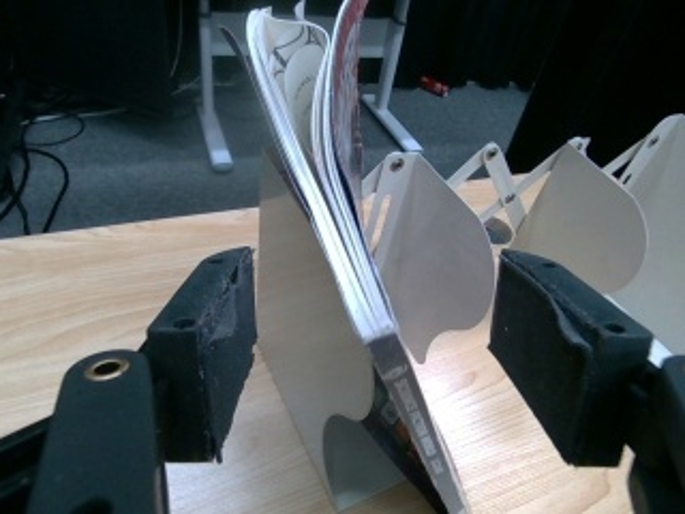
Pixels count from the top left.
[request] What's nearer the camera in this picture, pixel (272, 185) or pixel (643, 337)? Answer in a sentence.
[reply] The nearer to the camera, of pixel (272, 185) and pixel (643, 337), is pixel (643, 337).
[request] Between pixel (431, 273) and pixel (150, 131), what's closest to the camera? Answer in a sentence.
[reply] Comparing how far pixel (431, 273) and pixel (150, 131) are from the camera, the nearer is pixel (431, 273).
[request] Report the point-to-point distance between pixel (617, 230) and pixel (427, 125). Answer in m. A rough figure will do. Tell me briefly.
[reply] The distance from pixel (617, 230) to pixel (427, 125) is 1.86 metres.
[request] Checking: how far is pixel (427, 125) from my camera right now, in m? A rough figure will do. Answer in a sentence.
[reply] The distance from the camera to pixel (427, 125) comes out to 2.08 metres.
